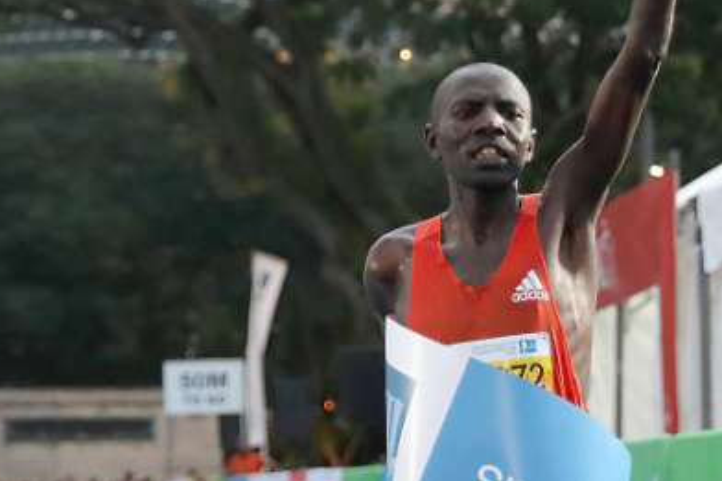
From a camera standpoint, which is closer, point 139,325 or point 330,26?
point 330,26

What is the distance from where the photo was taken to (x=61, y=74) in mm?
75004

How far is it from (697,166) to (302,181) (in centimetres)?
1536

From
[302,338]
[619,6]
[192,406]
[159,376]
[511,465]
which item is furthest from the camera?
[159,376]

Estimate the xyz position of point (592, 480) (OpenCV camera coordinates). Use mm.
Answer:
(410, 425, 4439)

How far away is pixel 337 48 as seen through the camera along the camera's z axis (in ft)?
113

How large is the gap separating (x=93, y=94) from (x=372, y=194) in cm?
4535

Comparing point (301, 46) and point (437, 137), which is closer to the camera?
point (437, 137)

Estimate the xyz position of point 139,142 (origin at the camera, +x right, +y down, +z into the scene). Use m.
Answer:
(-6.43, -2.82, 73.17)

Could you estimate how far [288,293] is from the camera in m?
59.2

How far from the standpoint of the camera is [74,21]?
29839mm

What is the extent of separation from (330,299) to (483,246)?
174 ft

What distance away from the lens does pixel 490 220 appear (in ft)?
15.3

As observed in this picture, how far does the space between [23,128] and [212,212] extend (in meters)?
8.59

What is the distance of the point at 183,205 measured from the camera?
69566 mm

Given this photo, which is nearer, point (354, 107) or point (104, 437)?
point (354, 107)

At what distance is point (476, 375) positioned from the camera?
4.39 meters

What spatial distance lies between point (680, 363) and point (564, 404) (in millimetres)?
13387

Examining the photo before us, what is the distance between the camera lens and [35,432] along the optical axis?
214 feet

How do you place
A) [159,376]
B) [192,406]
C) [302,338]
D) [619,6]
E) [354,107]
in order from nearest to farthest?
[619,6] < [354,107] < [192,406] < [302,338] < [159,376]

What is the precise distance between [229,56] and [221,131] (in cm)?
117

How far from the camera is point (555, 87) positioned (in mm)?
28336

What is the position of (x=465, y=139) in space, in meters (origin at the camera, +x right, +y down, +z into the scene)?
(0.19, -0.19, 4.60)
